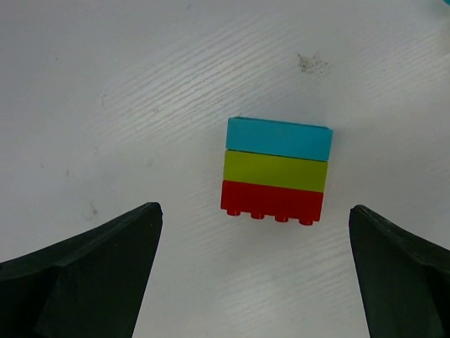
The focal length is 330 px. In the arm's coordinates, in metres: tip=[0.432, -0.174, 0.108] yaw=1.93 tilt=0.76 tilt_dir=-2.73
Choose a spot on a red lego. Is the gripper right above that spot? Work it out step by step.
Red lego: pixel (286, 204)
Where the gripper would land: (260, 190)
Gap right in the picture: about 0.016 m
Gap up in the picture: about -0.008 m
Picture right, in the arm's axes = (cos(yaw), sin(yaw)) = (cos(1.93), sin(1.93)) = (-0.352, 0.936)
Picture up, in the arm's axes = (-sin(yaw), cos(yaw)) = (-0.936, -0.352)
Move = gap right * picture right + gap up * picture up = 0.016 * (-0.352, 0.936) + (-0.008) * (-0.936, -0.352) = (0.002, 0.018) m
New position = tip + move = (0.432, -0.174) + (0.002, 0.018) = (0.434, -0.156) m
Length of the move = sqrt(0.002^2 + 0.018^2) = 0.018 m
Lined up (within 0.02 m)? 0.018 < 0.02, so yes
